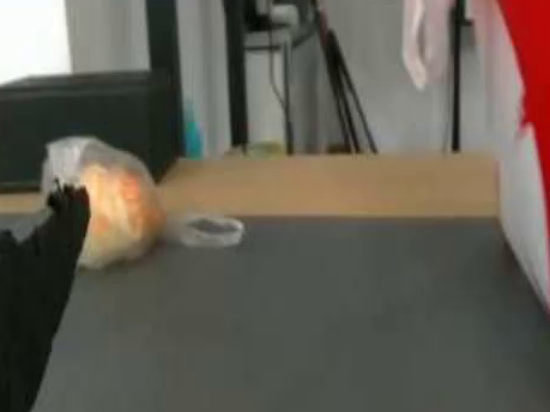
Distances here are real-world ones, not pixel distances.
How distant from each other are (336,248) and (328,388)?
17.9 centimetres

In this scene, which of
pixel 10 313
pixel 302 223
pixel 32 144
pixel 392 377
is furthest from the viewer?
pixel 32 144

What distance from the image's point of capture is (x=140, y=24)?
1.011 meters

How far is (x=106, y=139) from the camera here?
0.675 m

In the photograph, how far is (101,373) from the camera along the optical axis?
14.18 inches

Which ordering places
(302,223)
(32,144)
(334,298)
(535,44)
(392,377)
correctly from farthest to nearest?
(32,144)
(302,223)
(334,298)
(392,377)
(535,44)

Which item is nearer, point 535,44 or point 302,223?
point 535,44

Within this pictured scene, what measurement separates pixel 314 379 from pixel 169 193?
0.360m

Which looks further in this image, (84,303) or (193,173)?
(193,173)

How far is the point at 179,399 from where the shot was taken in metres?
0.331

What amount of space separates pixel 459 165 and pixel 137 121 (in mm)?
378

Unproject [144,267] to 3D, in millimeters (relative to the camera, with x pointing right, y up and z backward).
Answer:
(-109, -39, -490)

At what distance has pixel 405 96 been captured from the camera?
2.970 meters

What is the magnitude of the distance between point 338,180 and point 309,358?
33.9 cm

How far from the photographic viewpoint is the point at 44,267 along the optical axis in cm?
10.6

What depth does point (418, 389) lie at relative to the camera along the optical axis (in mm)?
319

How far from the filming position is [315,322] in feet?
1.287

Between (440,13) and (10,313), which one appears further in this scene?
(440,13)

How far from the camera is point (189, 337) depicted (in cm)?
39.0

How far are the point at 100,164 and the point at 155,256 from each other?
0.075 metres

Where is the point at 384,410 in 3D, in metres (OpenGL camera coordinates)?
(0.057, -0.081, -0.306)

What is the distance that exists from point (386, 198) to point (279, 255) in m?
0.166

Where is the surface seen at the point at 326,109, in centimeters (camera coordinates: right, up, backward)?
(26.5, 37.2, -302.0)
